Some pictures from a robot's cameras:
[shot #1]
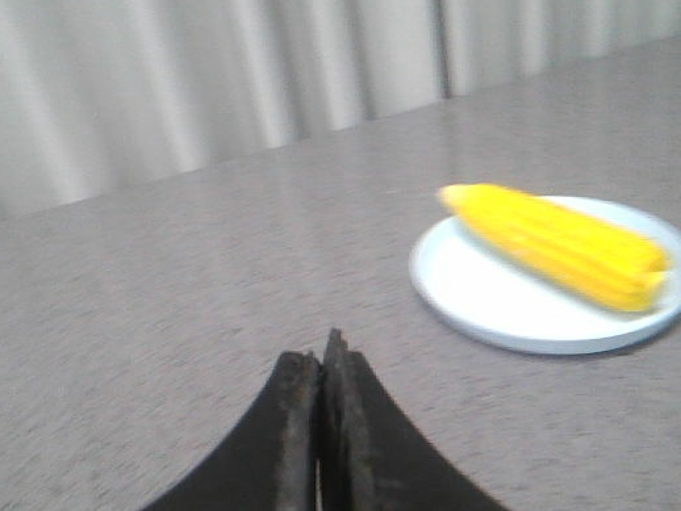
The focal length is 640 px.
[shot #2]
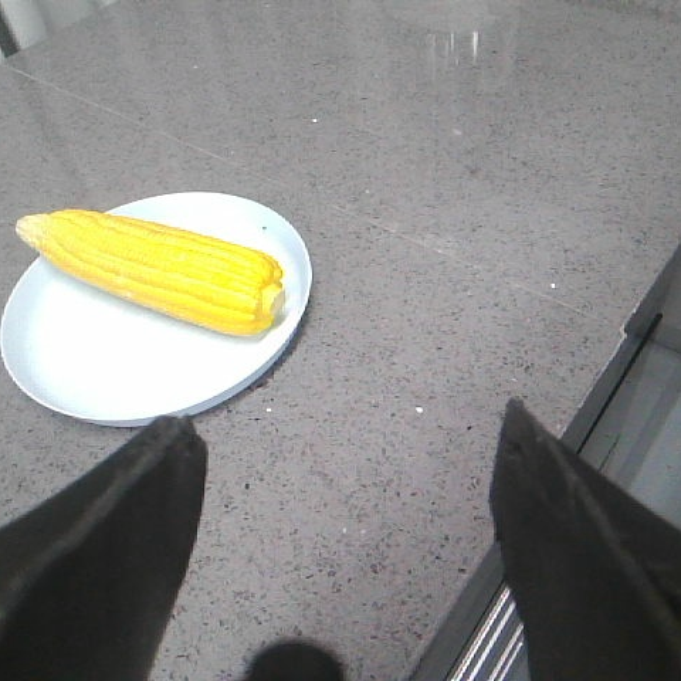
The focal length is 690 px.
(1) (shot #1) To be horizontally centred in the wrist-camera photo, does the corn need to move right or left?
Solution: left
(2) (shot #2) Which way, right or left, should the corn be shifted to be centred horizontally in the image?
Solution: right
